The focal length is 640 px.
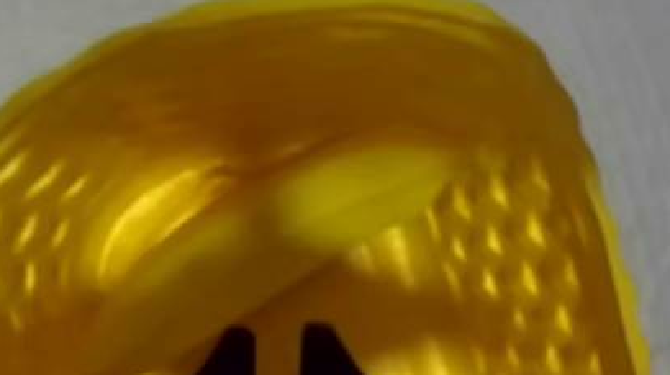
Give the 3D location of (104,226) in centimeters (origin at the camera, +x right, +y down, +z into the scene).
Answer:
(-8.5, 1.4, 22.5)

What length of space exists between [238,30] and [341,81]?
44mm

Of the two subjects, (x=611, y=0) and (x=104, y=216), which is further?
(x=611, y=0)

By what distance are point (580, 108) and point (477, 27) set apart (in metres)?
0.135

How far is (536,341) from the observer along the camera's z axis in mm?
199

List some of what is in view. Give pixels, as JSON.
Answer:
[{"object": "banana", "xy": [258, 246]}]

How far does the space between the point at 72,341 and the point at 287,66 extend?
118 millimetres

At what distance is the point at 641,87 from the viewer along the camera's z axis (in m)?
0.269

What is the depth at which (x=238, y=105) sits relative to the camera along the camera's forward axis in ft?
0.650

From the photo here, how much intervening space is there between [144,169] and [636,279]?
21.2cm

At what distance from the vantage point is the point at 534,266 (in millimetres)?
190

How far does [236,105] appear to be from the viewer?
198 mm

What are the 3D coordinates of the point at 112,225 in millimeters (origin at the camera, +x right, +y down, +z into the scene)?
(-83, 14, 228)

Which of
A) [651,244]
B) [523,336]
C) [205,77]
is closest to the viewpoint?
[205,77]

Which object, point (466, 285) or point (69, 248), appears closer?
point (69, 248)

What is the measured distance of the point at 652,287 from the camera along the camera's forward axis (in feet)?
0.857

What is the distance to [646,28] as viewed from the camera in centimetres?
27.2

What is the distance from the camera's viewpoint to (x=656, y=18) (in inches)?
10.75
